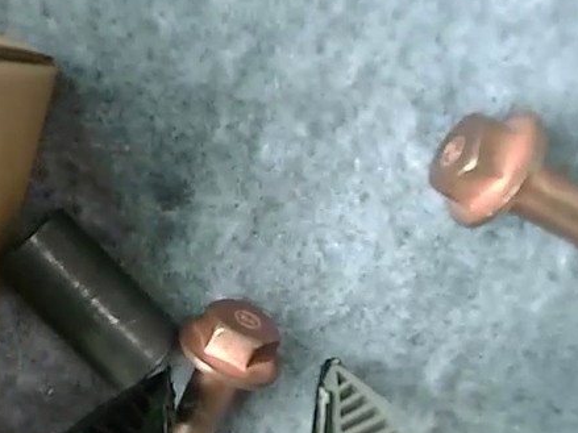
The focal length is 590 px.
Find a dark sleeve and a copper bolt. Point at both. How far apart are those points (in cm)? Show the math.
Dark sleeve: pixel (82, 299), depth ~ 11.2 cm
Copper bolt: pixel (217, 377), depth ~ 11.5 cm
Difference in the image plane ~ 3.0 cm
Depth difference = 11.5 - 11.2 = 0.3 cm
Distance = sqrt(difference in the image plane**2 + depth difference**2) = sqrt(3.0**2 + 0.3**2) = 3.0 cm
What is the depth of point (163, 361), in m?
0.125
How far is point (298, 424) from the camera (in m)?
0.132
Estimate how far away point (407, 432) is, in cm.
9.7
